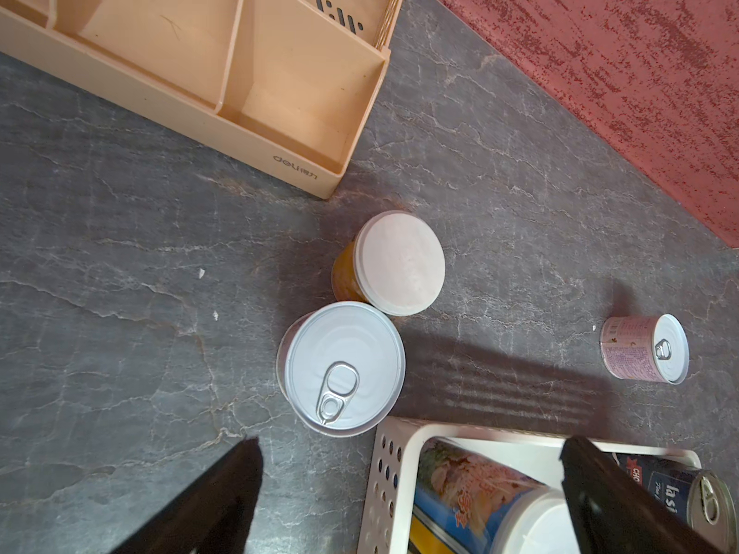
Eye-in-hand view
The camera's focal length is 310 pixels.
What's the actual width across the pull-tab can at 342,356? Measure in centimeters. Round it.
roughly 8 cm
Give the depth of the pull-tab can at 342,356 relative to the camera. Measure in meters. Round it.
Looks like 0.19 m.
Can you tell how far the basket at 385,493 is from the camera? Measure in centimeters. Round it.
Approximately 21 cm.
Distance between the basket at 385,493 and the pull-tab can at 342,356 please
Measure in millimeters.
The distance is about 93 mm.
